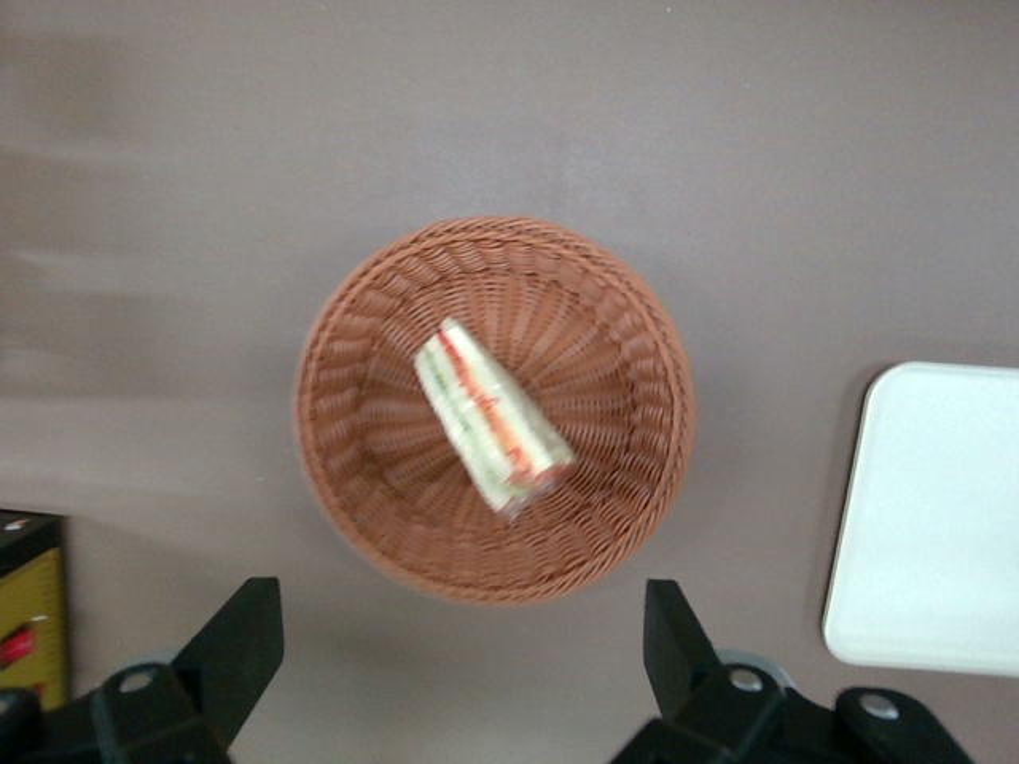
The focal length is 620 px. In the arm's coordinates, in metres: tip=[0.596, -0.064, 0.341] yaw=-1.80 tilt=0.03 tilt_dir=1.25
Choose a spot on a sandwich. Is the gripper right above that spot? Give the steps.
Sandwich: at (491, 417)
Spot straight below the gripper: (503, 409)
Offset right in the picture ≈ -0.008 m
Offset up in the picture ≈ -0.006 m
Picture right, in the arm's axes = (cos(yaw), sin(yaw)) = (cos(-1.80), sin(-1.80)) = (-0.227, -0.974)
Picture up, in the arm's axes = (-sin(yaw), cos(yaw)) = (0.974, -0.227)
Move = offset right × picture right + offset up × picture up = -0.008 × (-0.227, -0.974) + (-0.006) × (0.974, -0.227) = (-0.004, 0.009) m
Goal = tip + move = (0.596, -0.064) + (-0.004, 0.009) = (0.592, -0.055) m
Length of the move = √((-0.004)² + 0.009²) = 0.010 m
Lined up (within 0.02 m)? 0.010 < 0.02, so yes
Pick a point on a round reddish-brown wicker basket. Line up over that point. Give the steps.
Round reddish-brown wicker basket: at (351, 462)
Spot straight below the gripper: (503, 409)
Offset right in the picture ≈ -0.124 m
Offset up in the picture ≈ -0.057 m
Picture right, in the arm's axes = (cos(yaw), sin(yaw)) = (cos(-1.80), sin(-1.80)) = (-0.227, -0.974)
Picture up, in the arm's axes = (-sin(yaw), cos(yaw)) = (0.974, -0.227)
Move = offset right × picture right + offset up × picture up = -0.124 × (-0.227, -0.974) + (-0.057) × (0.974, -0.227) = (-0.027, 0.134) m
Goal = tip + move = (0.596, -0.064) + (-0.027, 0.134) = (0.569, 0.070) m
Length of the move = √((-0.027)² + 0.134²) = 0.137 m
Lined up before moving (within 0.02 m)? 0.137 ≥ 0.02, so no
